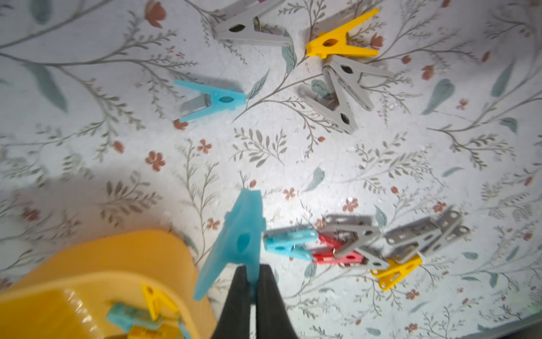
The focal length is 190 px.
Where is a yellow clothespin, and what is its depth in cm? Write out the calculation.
Pixel: (394, 274)
Edge pixels: (378, 281), (418, 255)
Size in pixels = sqrt((418 - 378)^2 + (281 - 255)^2) = 48 px
Actual size: about 5.5 cm
Distance from the camera = focal length * actual size / size in pixels = 190 * 5.5 / 48 = 21.8 cm
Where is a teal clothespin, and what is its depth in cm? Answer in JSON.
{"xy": [279, 244], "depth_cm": 19.9}
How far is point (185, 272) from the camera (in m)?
0.165
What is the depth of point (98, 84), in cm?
15.4
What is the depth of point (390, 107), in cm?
17.7
